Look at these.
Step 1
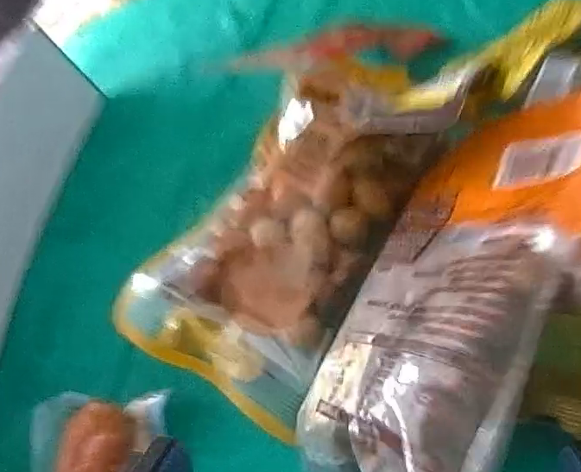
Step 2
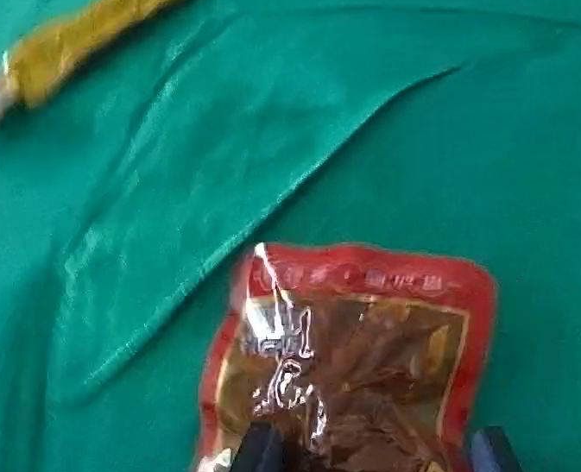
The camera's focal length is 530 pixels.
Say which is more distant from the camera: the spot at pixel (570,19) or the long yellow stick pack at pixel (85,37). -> The long yellow stick pack at pixel (85,37).
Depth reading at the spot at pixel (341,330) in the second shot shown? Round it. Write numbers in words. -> Twelve centimetres.
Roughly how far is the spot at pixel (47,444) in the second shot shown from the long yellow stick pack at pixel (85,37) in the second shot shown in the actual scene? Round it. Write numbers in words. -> Seventeen centimetres.
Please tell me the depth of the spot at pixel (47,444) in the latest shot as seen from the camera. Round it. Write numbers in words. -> Thirteen centimetres.
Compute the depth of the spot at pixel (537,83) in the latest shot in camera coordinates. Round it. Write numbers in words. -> Seventeen centimetres.
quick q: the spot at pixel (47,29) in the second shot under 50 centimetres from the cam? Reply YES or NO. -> YES.
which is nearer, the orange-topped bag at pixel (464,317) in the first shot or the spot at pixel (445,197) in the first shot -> The orange-topped bag at pixel (464,317) in the first shot.
